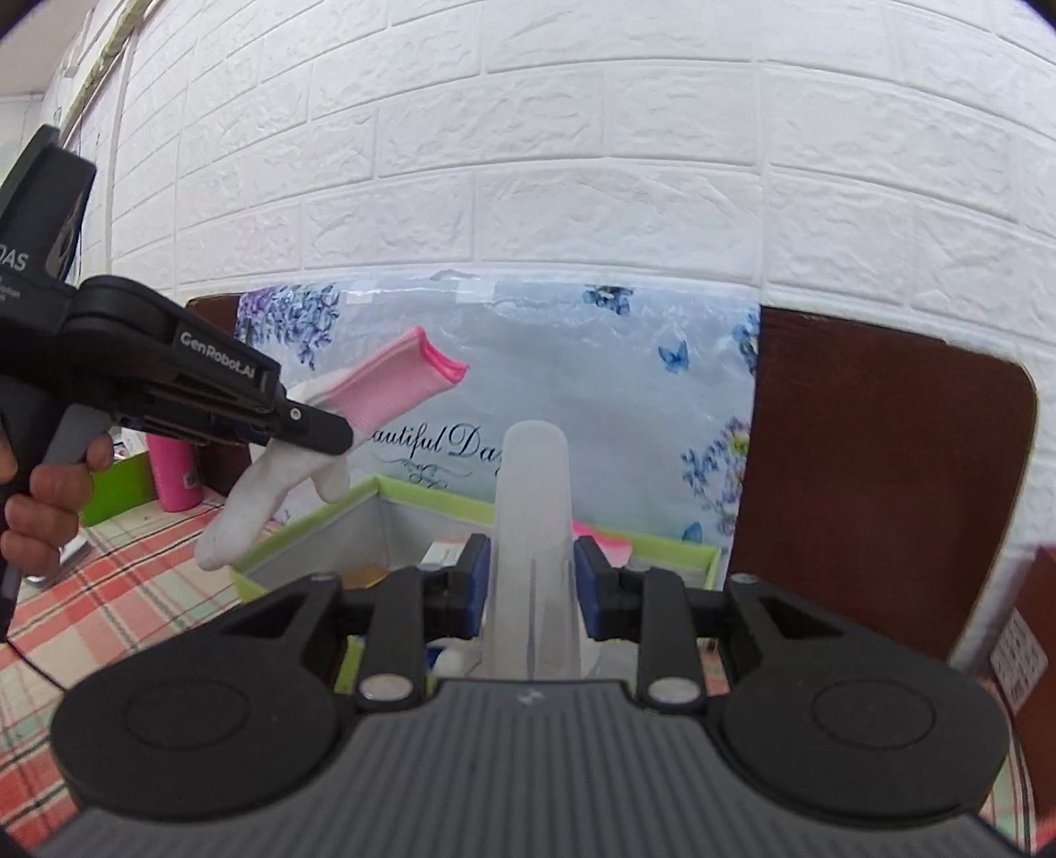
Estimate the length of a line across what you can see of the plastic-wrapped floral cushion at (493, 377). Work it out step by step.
Physical size ≈ 16.6 cm
Edge pixels: (472, 496), (512, 276)
Size in the image = √((512 − 472)² + (496 − 276)²) = 224 px
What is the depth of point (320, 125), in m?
0.372
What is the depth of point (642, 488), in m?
0.315
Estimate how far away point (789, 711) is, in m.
0.047
